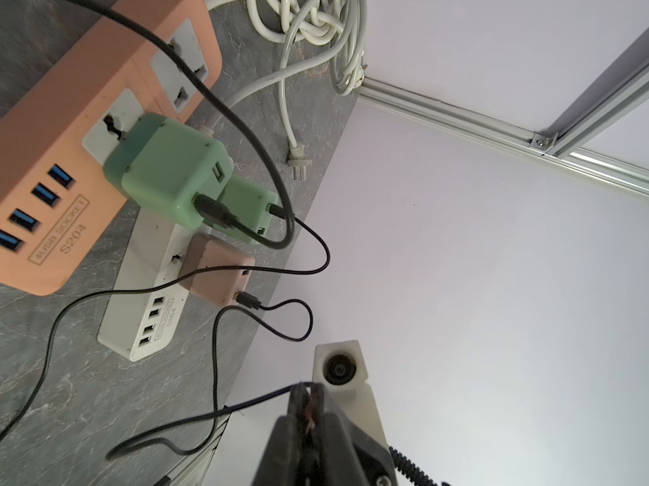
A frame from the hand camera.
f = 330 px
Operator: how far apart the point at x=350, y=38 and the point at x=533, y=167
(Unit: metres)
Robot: About 0.521 m.
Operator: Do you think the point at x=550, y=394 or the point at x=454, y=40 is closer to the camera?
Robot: The point at x=454, y=40 sits closer.
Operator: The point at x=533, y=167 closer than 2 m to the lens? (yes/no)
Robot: Yes
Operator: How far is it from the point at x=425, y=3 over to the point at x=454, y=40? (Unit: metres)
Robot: Roughly 0.077 m in a straight line.
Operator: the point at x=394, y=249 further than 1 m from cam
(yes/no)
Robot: No
